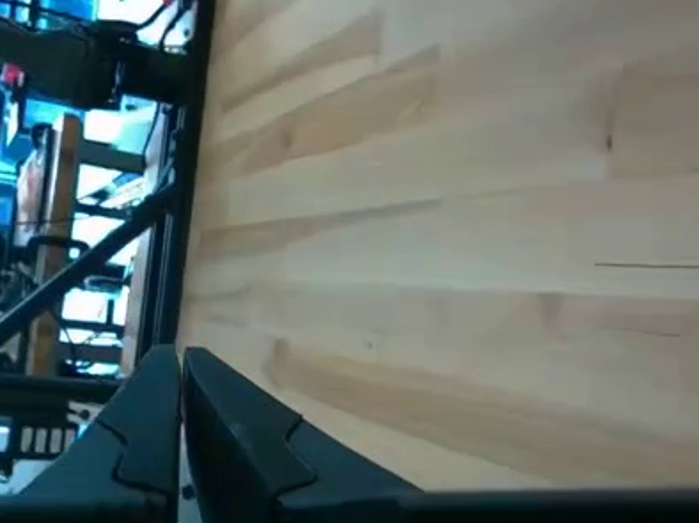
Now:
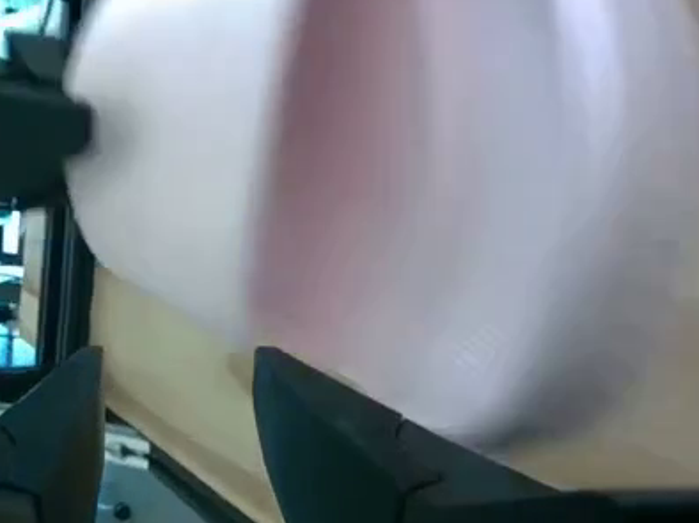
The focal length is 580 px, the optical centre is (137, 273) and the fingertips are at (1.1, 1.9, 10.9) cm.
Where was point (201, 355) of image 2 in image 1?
[249, 361]
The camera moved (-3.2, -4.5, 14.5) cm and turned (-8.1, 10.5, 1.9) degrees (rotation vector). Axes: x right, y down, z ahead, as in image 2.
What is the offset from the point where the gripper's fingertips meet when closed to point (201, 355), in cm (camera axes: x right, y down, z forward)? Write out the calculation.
Same point in image 1: (249, 361)
Lens distortion: small
Without the rotation = (249, 361) rotated by (8.1, -10.5, -1.9) degrees = (142, 275)
Shift in y = 275 − 355 = -80 px
Pixels from centre = 275 − 273 = 2 px
Depth = (focal length × move down − pixels from centre × move ahead) ÷ shift = (580 × (-4.5) − 2 × 14.5) ÷ (-80) = (-2610 − 29) ÷ (-80) = -2639 ÷ (-80) = 33.0 cm
Right of the camera = (x − centre x) × depth ÷ focal length = (201 − 137) × 33.0 ÷ 580 = 3.6 cm
Down from the camera = (y − centre y) × depth ÷ focal length = (355 − 273) × 33.0 ÷ 580 = 4.7 cm
From the fingertips = (right, down, depth) − fingertips = (3.6, 4.7, 33.0) − (1.1, 1.9, 10.9) = (2.5, 2.8, 22.1) cm
Between the fingers? no
